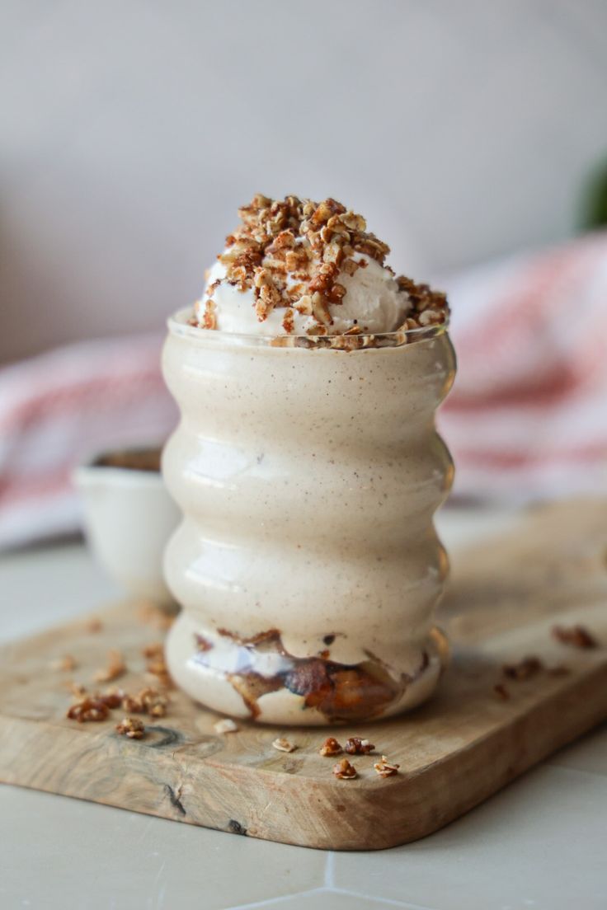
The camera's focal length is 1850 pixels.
Need depth of the dessert in glass from the camera.
A) 16.4 cm
B) 9.4 cm
C) 50.3 cm
D) 28.7 cm
Answer: C
Compare the glass jar rim with the white ceramic bowl: which one is closer to the camera?
A) the white ceramic bowl
B) the glass jar rim
Answer: B
The white ceramic bowl at (129, 524) is how far from the glass jar rim at (303, 342)?
A) 11.8 cm
B) 17.5 cm
Answer: B
What's the straight distance from the dessert in glass at (308, 476) over to the white ice cream at (355, 306)?
A) 4.8 cm
B) 2.8 cm
C) 1.6 cm
Answer: A
How far from the camera would you say the white ice cream is?
A) 50.1 cm
B) 32.9 cm
Answer: A
What is the Euclidean distance between the granola topping at (310, 276) and the point at (195, 744)?
A) 9.0 cm
B) 13.0 cm
Answer: B
What is the depth value of the granola topping at (310, 276)?
A) 49.9 cm
B) 31.5 cm
C) 79.3 cm
Answer: A
